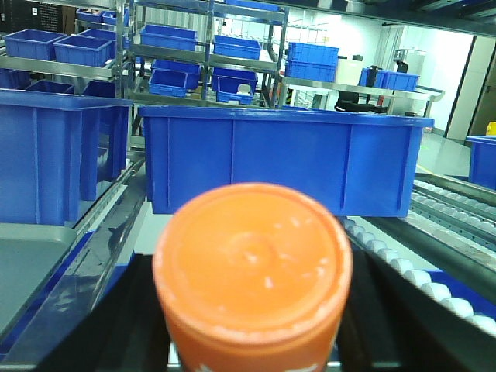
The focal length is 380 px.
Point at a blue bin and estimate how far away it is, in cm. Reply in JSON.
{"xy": [287, 163], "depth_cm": 61.0}
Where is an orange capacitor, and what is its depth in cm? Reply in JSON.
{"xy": [252, 264], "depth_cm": 8.3}
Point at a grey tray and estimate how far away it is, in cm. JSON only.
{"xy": [31, 271], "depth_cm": 37.3}
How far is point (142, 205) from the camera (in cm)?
57.3
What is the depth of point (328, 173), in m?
0.623
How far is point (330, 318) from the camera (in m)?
0.076
